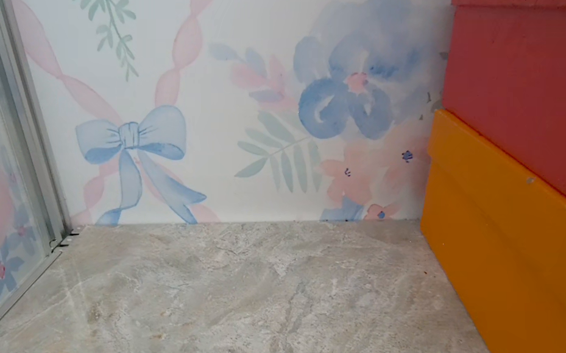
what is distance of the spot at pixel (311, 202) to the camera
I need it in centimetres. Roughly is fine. 51
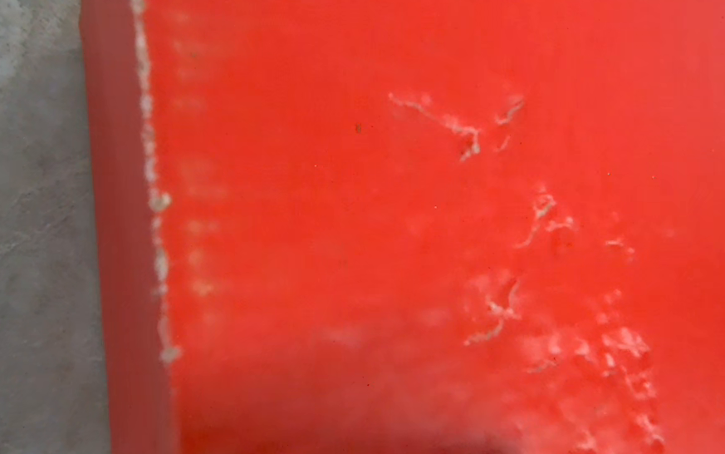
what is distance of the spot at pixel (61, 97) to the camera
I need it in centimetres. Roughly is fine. 18
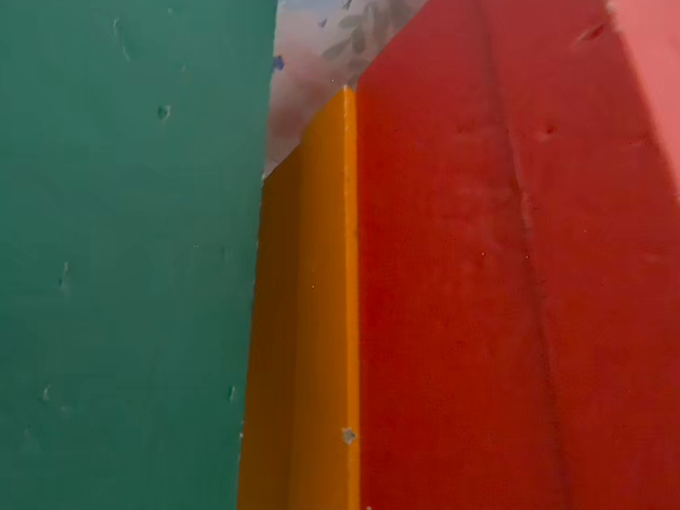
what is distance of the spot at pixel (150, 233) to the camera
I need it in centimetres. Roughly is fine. 18
